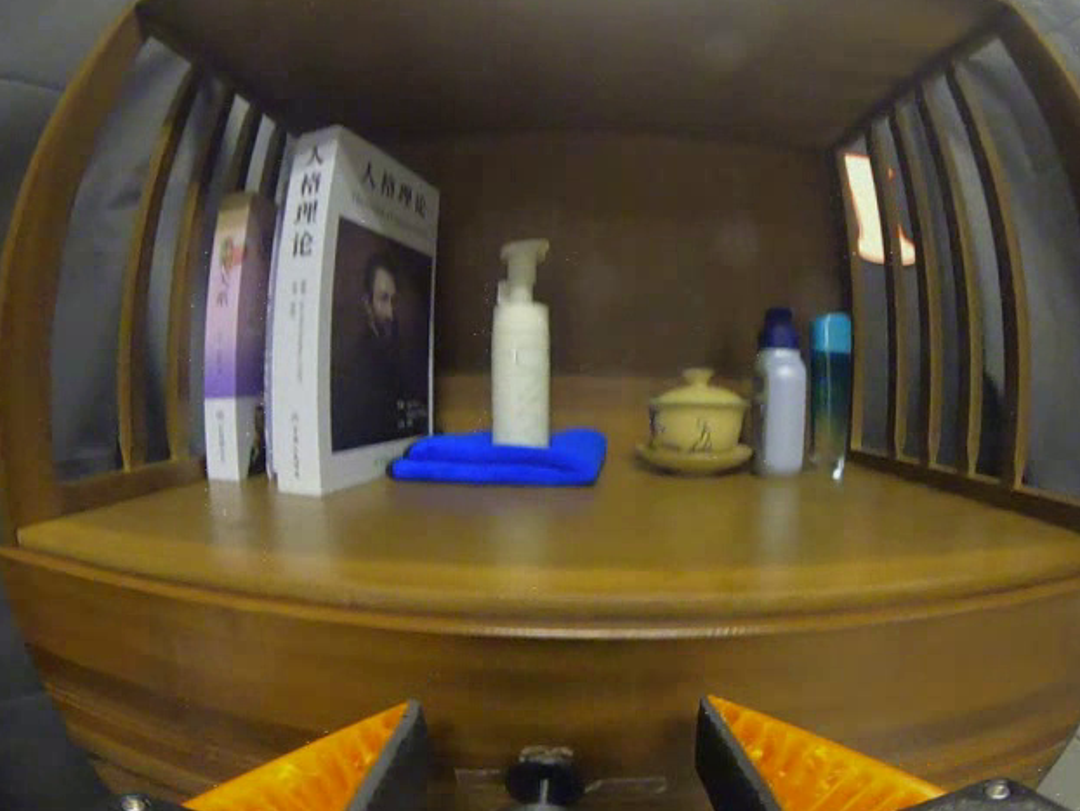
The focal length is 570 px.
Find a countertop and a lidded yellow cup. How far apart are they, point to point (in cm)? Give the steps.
Countertop: at (554, 544), depth ≈ 23.9 cm
Lidded yellow cup: at (698, 422), depth ≈ 38.3 cm
Difference in the image plane ≈ 12.3 cm
Depth difference = 38.3 - 23.9 = 14.4 cm
Straight-line distance = √(difference in the image plane² + depth difference²) = √(12.3² + 14.4²) = 18.9 cm
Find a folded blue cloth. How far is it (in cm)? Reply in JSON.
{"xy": [504, 461], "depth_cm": 36.7}
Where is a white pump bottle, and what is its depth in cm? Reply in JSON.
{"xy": [521, 351], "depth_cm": 40.0}
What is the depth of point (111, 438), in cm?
65.1
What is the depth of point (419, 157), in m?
0.466
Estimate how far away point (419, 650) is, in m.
0.168
